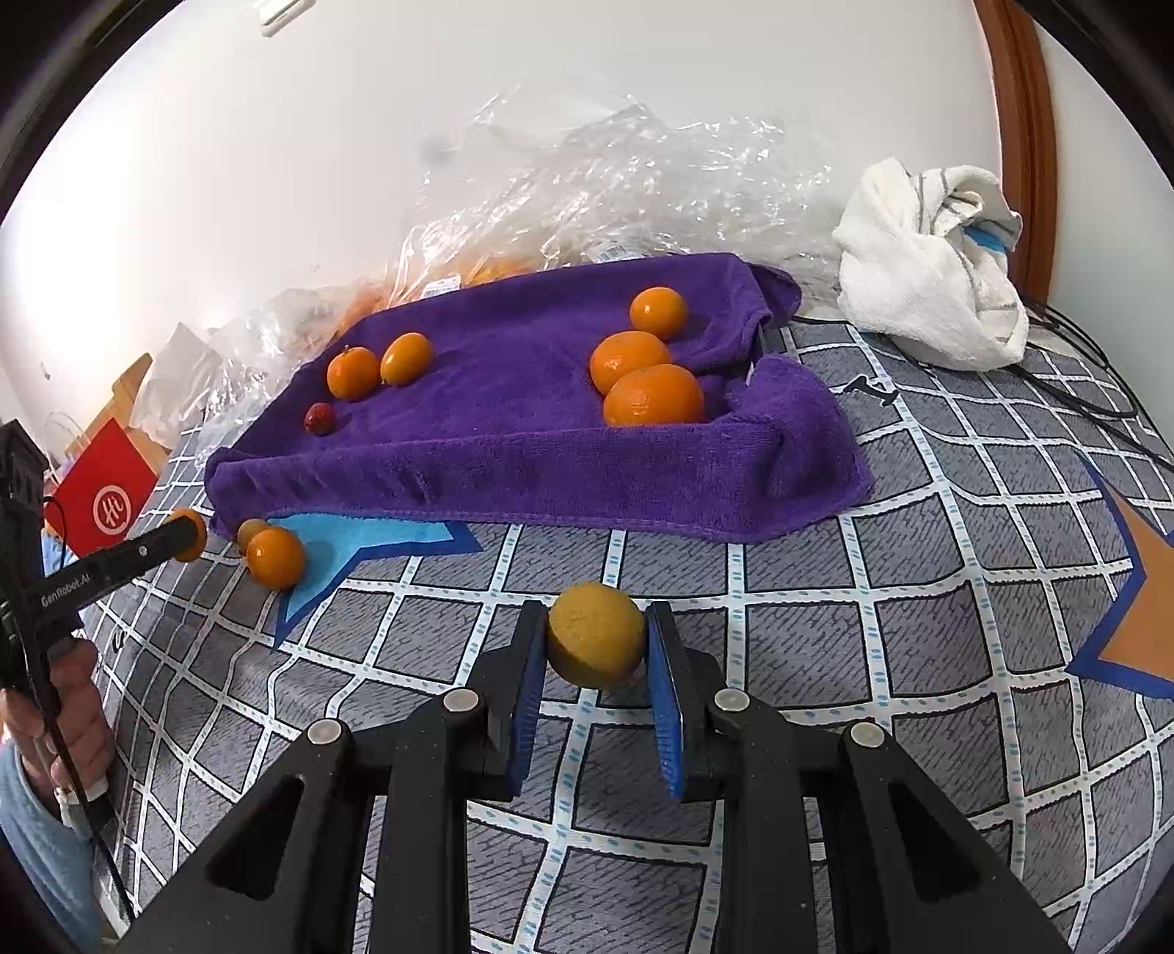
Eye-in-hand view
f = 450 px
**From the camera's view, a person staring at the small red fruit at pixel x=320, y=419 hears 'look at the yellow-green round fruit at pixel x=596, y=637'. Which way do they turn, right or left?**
right

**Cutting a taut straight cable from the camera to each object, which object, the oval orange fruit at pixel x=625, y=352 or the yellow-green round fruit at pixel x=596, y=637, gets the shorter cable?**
the yellow-green round fruit

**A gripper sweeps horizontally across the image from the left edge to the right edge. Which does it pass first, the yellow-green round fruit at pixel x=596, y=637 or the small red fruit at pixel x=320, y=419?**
the small red fruit

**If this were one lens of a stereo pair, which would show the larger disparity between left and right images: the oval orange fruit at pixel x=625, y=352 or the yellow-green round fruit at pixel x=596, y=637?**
the yellow-green round fruit

